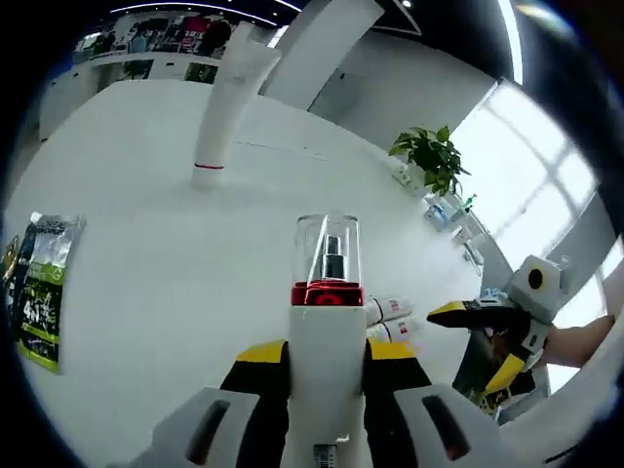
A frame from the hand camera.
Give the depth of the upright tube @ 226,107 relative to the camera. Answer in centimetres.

I'd say 16.5 centimetres.

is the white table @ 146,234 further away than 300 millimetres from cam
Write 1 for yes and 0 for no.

0

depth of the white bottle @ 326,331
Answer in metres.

0.087 metres from the camera.

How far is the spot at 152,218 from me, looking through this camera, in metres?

Roughly 0.160 metres from the viewpoint.

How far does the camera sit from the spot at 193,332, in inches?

Looks like 5.1 inches.

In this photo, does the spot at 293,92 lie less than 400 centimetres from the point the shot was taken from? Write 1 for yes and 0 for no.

1

